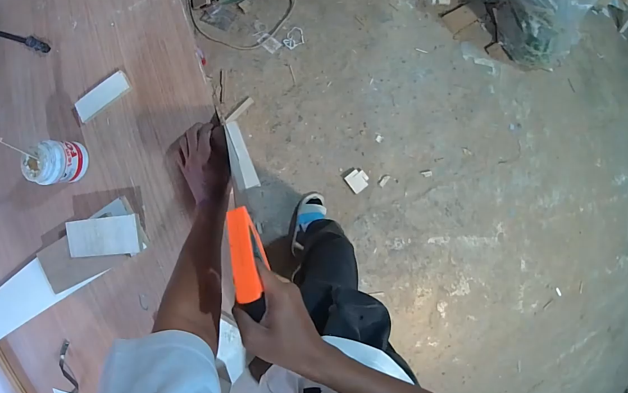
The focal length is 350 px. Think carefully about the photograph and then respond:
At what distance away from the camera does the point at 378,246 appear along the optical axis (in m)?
1.41

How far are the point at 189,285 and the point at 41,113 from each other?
540 millimetres

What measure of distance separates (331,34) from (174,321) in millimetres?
1319

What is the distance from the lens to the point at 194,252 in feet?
1.37

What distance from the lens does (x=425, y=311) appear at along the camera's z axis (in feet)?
4.82

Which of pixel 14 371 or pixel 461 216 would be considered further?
pixel 461 216

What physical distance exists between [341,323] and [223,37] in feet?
4.10

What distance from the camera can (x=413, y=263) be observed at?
1.44m

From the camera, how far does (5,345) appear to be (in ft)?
1.84

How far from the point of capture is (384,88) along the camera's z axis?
54.16 inches

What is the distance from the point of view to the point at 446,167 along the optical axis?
141.5 cm

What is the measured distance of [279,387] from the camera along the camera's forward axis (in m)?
0.44

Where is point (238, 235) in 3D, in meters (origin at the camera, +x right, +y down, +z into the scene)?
(-0.078, 0.040, 0.353)

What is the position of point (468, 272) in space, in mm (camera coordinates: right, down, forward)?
(737, 335, 1486)

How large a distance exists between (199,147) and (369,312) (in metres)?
0.38

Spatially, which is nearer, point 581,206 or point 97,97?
point 97,97

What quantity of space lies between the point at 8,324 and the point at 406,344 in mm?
1542

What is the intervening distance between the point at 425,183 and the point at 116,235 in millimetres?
1204

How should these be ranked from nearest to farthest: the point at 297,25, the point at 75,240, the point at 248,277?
1. the point at 248,277
2. the point at 75,240
3. the point at 297,25

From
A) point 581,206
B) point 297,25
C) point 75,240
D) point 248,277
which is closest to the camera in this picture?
point 248,277

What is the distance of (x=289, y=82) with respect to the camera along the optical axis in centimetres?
133.7

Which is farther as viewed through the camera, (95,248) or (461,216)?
(461,216)

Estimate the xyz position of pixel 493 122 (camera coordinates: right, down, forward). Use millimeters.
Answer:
(840, -360, 1431)
